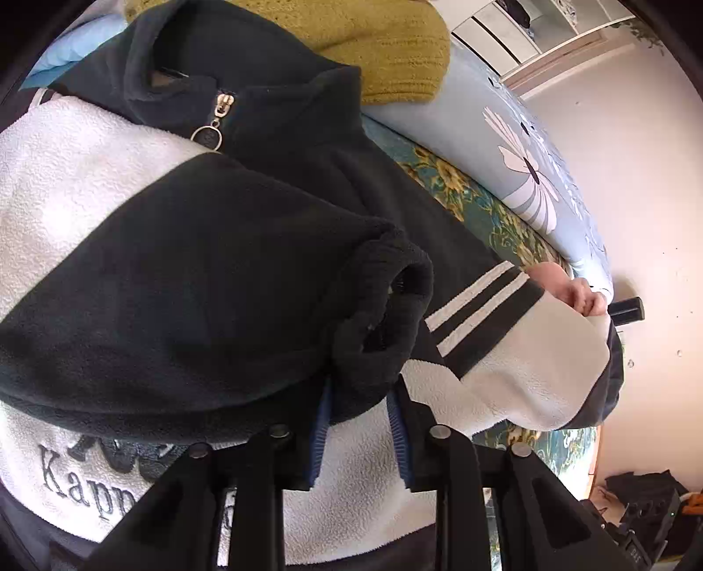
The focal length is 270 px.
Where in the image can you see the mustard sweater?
(387, 48)

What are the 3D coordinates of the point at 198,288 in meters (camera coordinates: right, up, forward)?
(-0.061, 0.008, 0.092)

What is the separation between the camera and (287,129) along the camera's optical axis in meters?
0.136

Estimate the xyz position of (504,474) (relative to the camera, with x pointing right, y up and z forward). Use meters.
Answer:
(0.044, -0.049, 0.060)

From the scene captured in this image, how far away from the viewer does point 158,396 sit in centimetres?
7.9

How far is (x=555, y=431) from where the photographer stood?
29.8 centimetres

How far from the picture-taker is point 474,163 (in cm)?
26.4

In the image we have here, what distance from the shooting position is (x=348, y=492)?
119 millimetres

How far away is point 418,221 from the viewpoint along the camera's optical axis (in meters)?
0.188

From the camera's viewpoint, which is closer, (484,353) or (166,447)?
(166,447)

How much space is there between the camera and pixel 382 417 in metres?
0.137

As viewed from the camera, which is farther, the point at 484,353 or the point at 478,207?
the point at 478,207

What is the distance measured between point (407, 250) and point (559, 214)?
42.7cm

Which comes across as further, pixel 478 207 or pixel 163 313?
pixel 478 207

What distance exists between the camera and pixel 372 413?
0.136 metres

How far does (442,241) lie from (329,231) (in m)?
0.114

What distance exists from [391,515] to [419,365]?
9.6 centimetres

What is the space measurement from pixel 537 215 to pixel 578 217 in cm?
31.6
